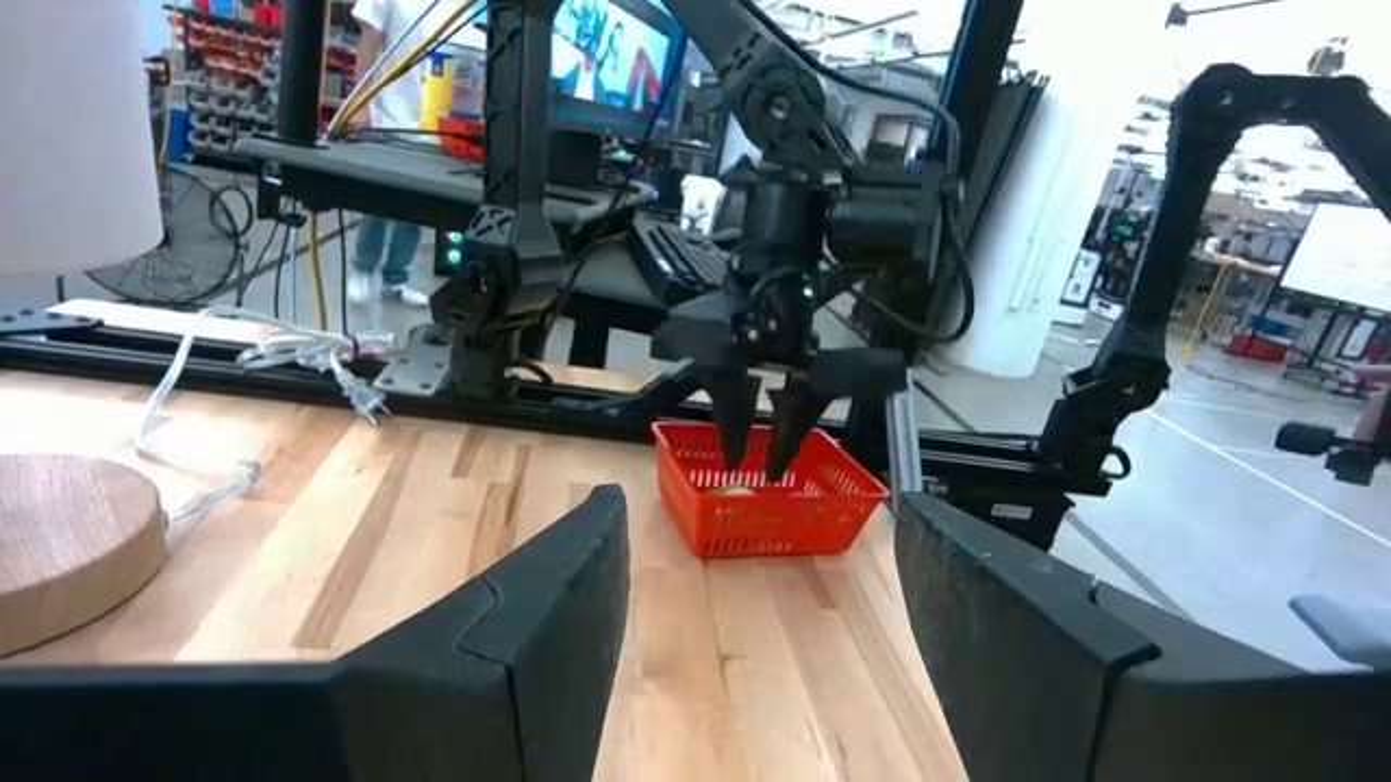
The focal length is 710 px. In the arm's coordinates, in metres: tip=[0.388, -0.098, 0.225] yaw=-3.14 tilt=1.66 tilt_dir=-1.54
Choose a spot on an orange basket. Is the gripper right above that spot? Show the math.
Orange basket: at (798, 518)
Going straight down, the gripper lands: below the image
Error right in the image ≈ 0.089 m
Error up in the image ≈ 0.354 m
Image right, in the arm's axes = (cos(yaw), sin(yaw)) = (cos(-3.14), sin(-3.14)) = (-1.000, -0.002)
Image up, in the arm's axes = (-sin(yaw), cos(yaw)) = (0.002, -1.000)
Move = error right · image right + error up · image up = 0.089 · (-1.000, -0.002) + 0.354 · (0.002, -1.000) = (-0.088, -0.354) m
Target = tip + move = (0.388, -0.098) + (-0.088, -0.354) = (0.300, -0.452) m
Distance to move = √((-0.088)² + (-0.354)²) = 0.365 m
Lined up (within 0.02 m)? 0.365 ≥ 0.02, so no
